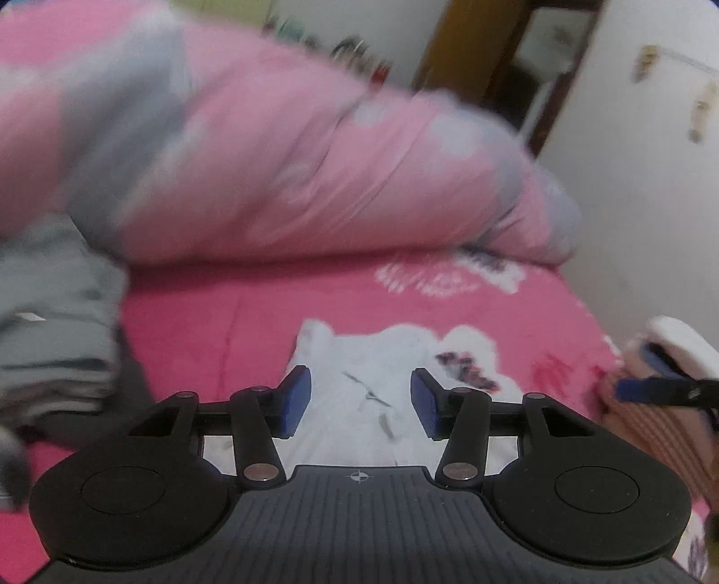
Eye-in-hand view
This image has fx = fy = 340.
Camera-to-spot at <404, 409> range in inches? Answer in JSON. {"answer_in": 12.3}
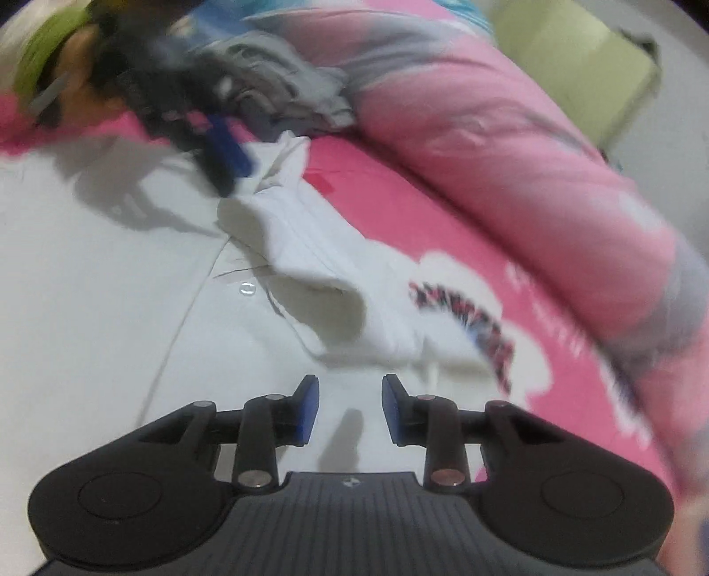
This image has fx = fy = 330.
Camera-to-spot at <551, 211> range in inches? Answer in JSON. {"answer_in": 14.7}
